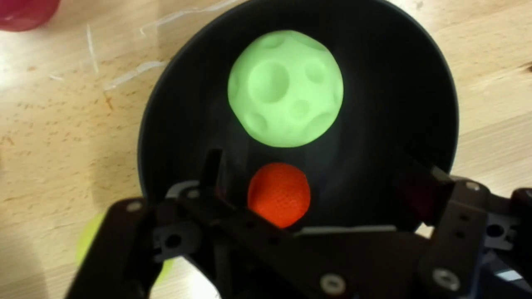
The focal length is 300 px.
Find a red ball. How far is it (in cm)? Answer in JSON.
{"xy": [279, 195], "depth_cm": 19.1}
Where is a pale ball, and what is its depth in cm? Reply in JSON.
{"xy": [286, 89], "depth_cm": 14.7}
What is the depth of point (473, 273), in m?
0.068
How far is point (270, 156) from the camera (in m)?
0.224
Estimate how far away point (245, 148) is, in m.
0.219
